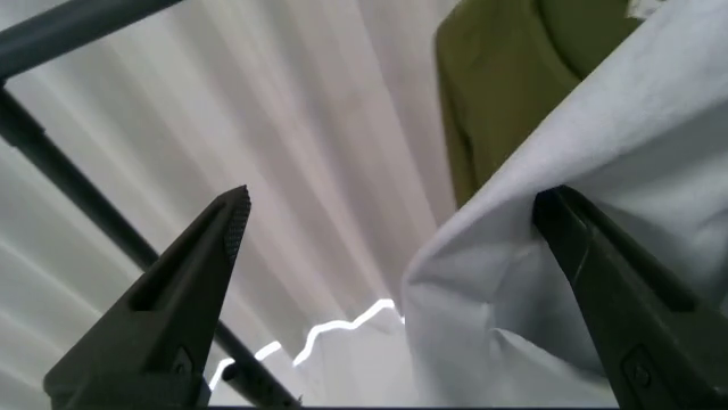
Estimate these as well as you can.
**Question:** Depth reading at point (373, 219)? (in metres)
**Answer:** 1.100 m from the camera.

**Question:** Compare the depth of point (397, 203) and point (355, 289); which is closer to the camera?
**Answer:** That would be point (397, 203).

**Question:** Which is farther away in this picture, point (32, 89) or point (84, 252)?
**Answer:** Point (84, 252) is further.

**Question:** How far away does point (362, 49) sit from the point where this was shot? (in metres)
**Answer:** Approximately 0.835 m.

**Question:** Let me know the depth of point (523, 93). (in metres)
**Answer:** Looks like 0.361 m.

